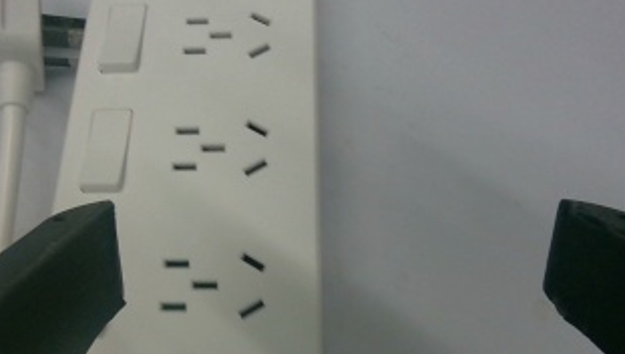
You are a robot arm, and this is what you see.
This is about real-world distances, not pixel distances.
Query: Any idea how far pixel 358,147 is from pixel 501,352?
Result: Estimated: 3.3 in.
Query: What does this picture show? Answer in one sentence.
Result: It shows a white multi-outlet power strip on a light grey surface, seen between the two dark fingers of a gripper.
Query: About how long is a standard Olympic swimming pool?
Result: 50 metres
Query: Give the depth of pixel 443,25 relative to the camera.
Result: Its depth is about 7.3 in.
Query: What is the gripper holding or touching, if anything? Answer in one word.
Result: Nothing
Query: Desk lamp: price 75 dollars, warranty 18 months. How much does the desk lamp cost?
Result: 75 dollars
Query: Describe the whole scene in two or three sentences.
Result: A white power strip with rows of slotted outlets and two plain switches lies on a pale grey surface. A white plug and cord are at the upper left, next to the strip. Two dark gripper fingers reach in from the lower left and right edges.
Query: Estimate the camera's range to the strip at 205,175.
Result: 5.3 in, roughly.
